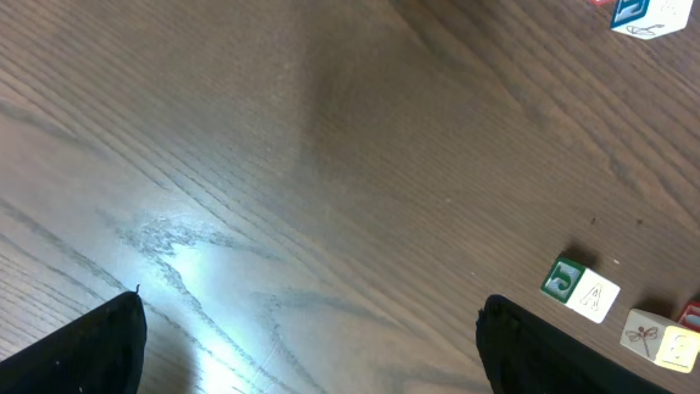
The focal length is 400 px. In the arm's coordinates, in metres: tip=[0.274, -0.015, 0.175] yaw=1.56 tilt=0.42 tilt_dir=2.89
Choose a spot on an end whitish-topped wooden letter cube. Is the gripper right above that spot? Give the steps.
End whitish-topped wooden letter cube: pixel (573, 284)
Spot straight below the gripper: (283, 209)
Offset right in the picture ≈ 0.200 m
Offset up in the picture ≈ -0.049 m
Picture right, in the arm's axes = (cos(yaw), sin(yaw)) = (cos(1.56), sin(1.56)) = (0.011, 1.000)
Picture up, in the arm's axes = (-sin(yaw), cos(yaw)) = (-1.000, 0.011)
Move = offset right * picture right + offset up * picture up = 0.200 * (0.011, 1.000) + (-0.049) * (-1.000, 0.011) = (0.051, 0.199) m
New position = tip + move = (0.274, -0.015) + (0.051, 0.199) = (0.325, 0.184) m
Length of the move = sqrt(0.051^2 + 0.199^2) = 0.205 m
Lined up (within 0.02 m)? 0.205 >= 0.02, so no
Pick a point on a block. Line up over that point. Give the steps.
Block: pixel (653, 10)
Spot straight below the gripper: (283, 209)
Offset right in the picture ≈ 0.242 m
Offset up in the picture ≈ 0.137 m
Picture right, in the arm's axes = (cos(yaw), sin(yaw)) = (cos(1.56), sin(1.56)) = (0.011, 1.000)
Picture up, in the arm's axes = (-sin(yaw), cos(yaw)) = (-1.000, 0.011)
Move = offset right * picture right + offset up * picture up = 0.242 * (0.011, 1.000) + 0.137 * (-1.000, 0.011) = (-0.134, 0.244) m
New position = tip + move = (0.274, -0.015) + (-0.134, 0.244) = (0.140, 0.229) m
Length of the move = sqrt((-0.134)^2 + 0.244^2) = 0.278 m
Lined up already (within 0.02 m)? 0.278 >= 0.02, so no
